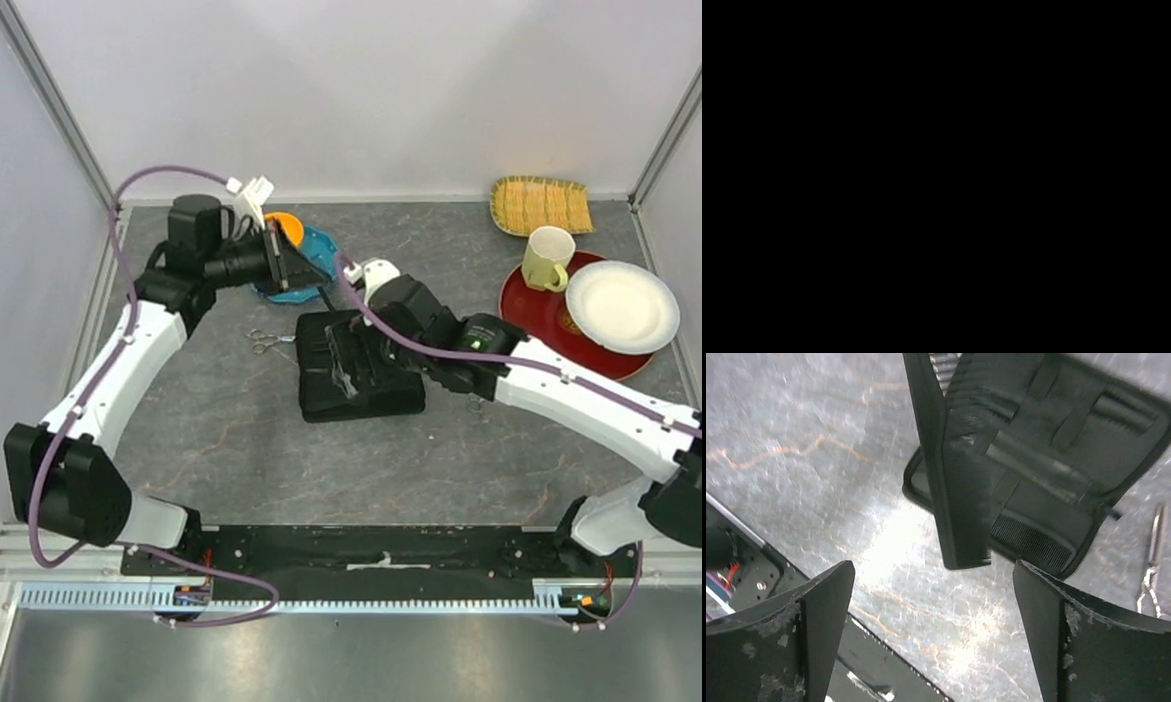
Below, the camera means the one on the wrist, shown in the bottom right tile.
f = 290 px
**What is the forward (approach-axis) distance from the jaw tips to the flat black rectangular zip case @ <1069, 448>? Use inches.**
6.9 in or so.

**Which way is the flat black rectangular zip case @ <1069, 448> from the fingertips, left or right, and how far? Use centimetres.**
Looks like 14.2 cm to the right.

